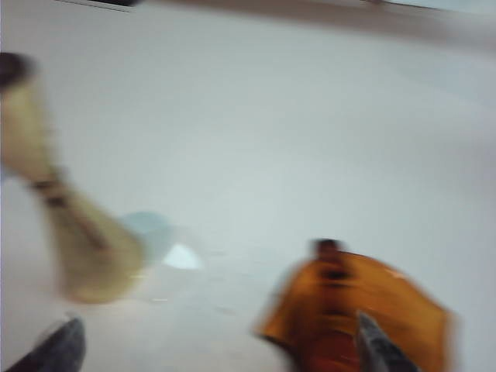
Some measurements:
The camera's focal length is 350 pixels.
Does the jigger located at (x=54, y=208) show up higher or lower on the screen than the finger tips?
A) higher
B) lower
A
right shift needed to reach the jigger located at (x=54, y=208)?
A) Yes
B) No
B
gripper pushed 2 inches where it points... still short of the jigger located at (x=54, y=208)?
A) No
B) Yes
B
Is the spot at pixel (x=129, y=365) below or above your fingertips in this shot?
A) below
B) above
A
